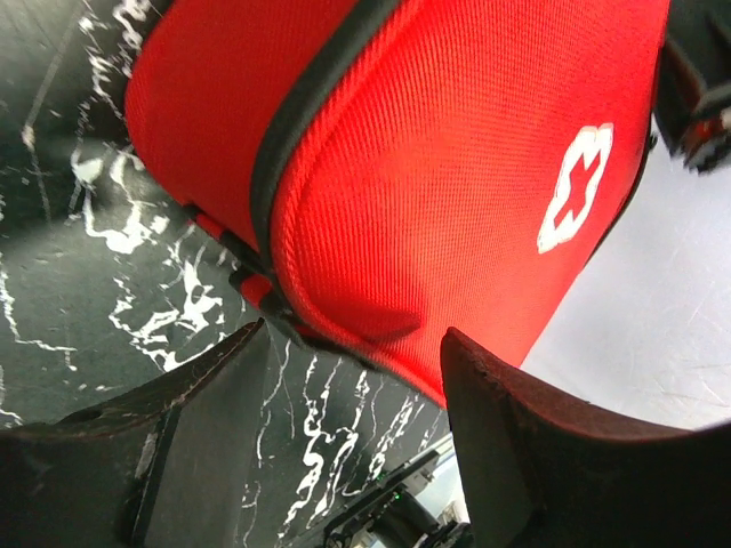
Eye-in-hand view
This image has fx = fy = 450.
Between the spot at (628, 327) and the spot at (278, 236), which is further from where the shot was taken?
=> spot at (628, 327)
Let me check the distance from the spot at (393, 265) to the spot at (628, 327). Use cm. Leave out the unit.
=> 57.3
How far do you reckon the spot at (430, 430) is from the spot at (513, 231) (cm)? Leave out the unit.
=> 42.7
